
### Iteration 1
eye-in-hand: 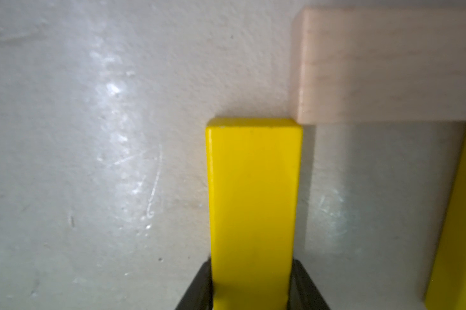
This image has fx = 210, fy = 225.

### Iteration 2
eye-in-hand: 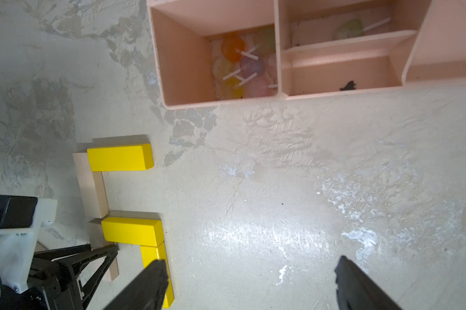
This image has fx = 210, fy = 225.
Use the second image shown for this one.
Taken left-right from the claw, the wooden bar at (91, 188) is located 229 mm to the left.
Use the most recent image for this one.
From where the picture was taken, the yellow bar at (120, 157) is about 275 mm away.
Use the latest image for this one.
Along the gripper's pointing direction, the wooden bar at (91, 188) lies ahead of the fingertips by 188 mm.
